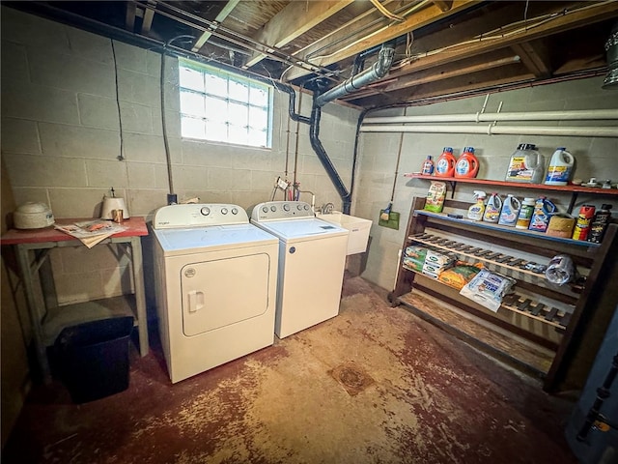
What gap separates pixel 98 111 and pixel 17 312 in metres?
1.38

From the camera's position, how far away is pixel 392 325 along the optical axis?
2408mm

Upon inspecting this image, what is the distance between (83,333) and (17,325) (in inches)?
11.9

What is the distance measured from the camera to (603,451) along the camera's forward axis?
122 centimetres

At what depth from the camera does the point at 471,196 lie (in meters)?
2.33

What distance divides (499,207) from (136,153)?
303 centimetres

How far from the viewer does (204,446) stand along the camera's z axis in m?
1.26

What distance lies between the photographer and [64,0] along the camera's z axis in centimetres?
148

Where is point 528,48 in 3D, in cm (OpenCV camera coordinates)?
(136, -114, 150)

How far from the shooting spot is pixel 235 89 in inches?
90.3

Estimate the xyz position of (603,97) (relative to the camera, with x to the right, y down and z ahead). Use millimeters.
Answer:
(2031, -930, 1665)

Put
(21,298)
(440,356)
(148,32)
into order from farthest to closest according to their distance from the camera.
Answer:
(440,356) → (148,32) → (21,298)

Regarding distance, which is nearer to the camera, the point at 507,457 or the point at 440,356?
the point at 507,457

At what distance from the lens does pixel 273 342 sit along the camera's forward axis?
2.03m

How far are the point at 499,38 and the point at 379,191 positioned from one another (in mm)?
1874

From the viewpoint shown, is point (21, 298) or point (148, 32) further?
point (148, 32)

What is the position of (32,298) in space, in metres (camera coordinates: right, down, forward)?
(-1.59, 0.38, 1.39)

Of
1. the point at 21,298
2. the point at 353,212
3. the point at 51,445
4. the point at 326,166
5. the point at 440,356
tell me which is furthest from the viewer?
the point at 353,212

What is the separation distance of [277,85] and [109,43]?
1325mm

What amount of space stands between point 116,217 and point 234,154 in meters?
1.10

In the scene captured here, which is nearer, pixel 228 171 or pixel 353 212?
pixel 228 171

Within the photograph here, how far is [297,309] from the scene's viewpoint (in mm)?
2109

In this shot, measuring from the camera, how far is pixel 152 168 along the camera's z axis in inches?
77.7
